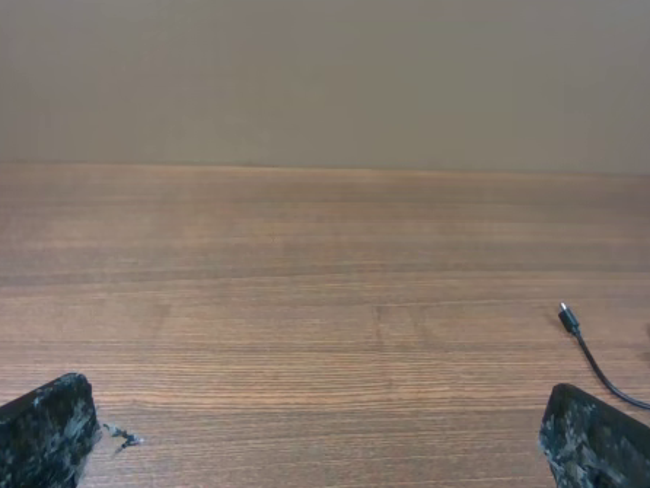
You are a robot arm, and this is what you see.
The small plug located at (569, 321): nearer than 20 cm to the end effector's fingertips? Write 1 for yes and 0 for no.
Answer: 0
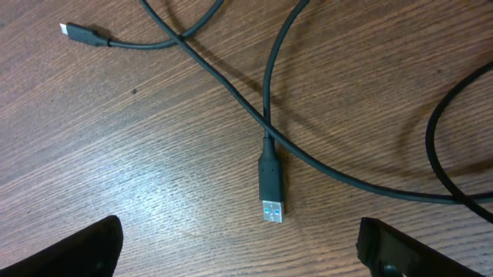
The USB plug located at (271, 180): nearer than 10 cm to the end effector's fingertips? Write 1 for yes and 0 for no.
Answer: 1
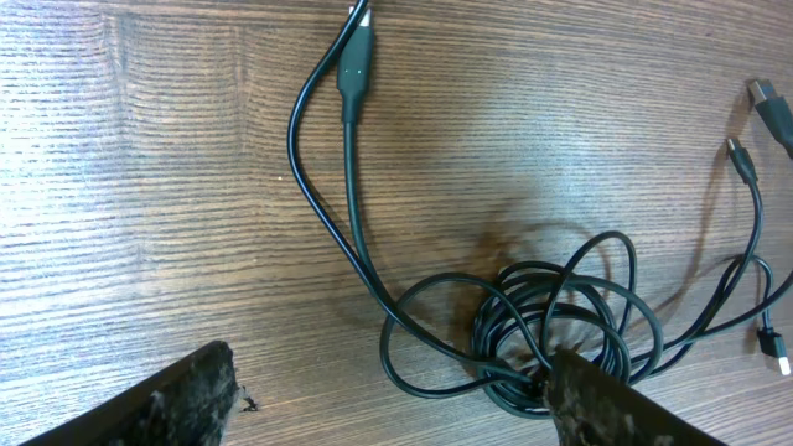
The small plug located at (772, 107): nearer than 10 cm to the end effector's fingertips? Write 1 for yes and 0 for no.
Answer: 0
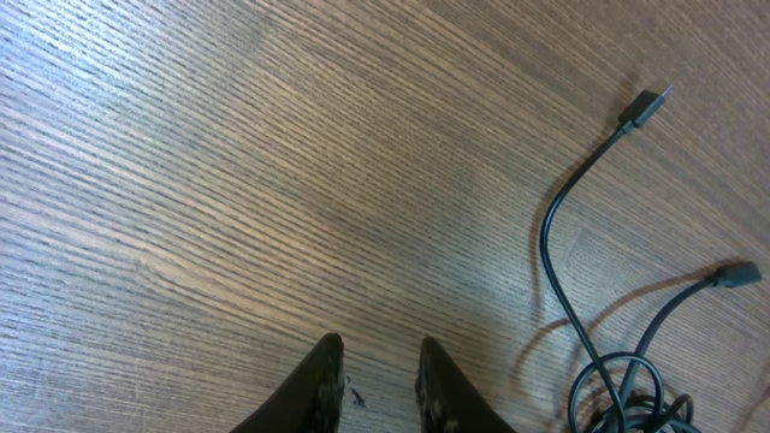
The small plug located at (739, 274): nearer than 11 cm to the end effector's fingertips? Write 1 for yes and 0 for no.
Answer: 0
